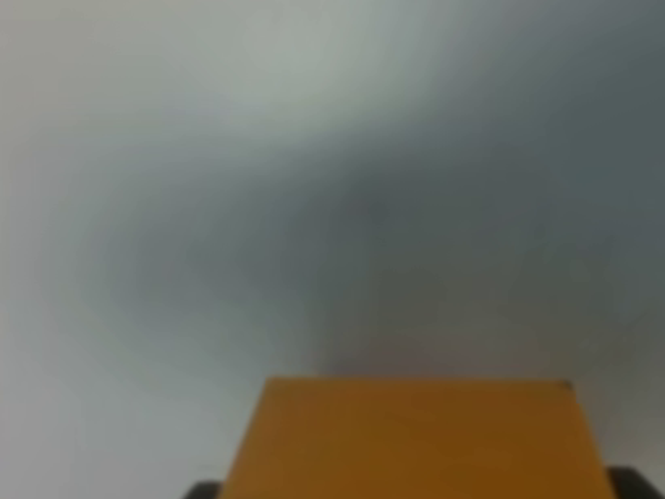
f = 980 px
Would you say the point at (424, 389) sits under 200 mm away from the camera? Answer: Yes.
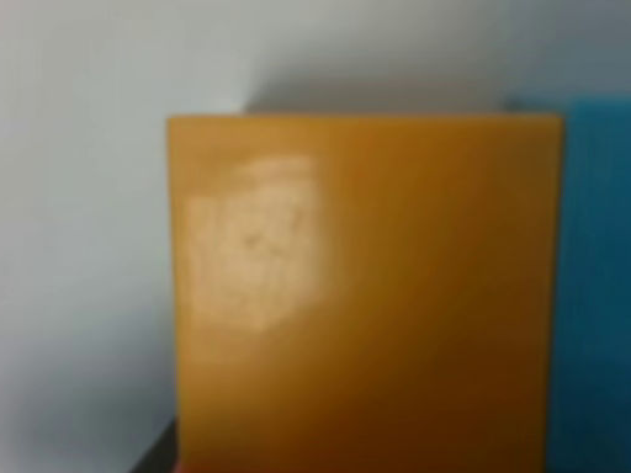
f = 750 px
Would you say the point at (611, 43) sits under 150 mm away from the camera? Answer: Yes.
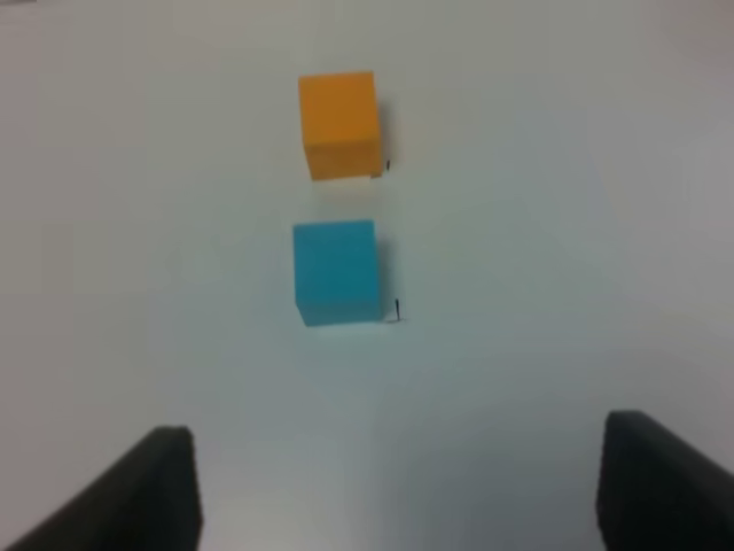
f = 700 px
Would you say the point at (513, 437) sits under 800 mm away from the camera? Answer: Yes.
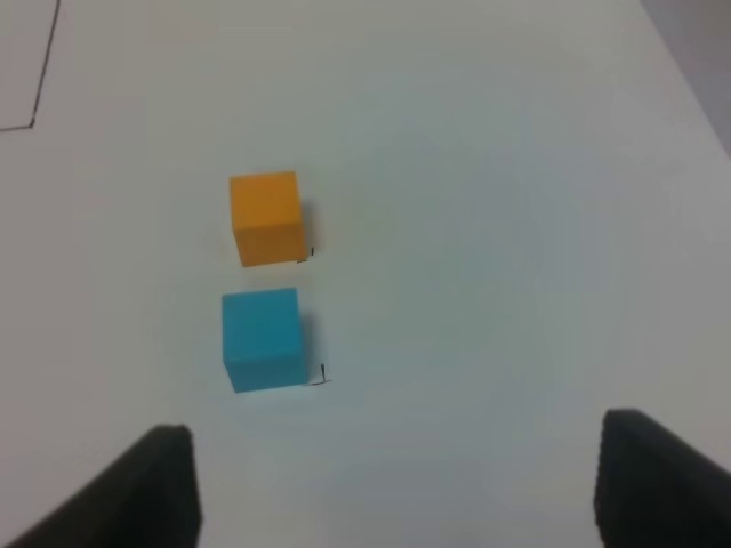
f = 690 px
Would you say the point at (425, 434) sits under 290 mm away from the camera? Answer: No.
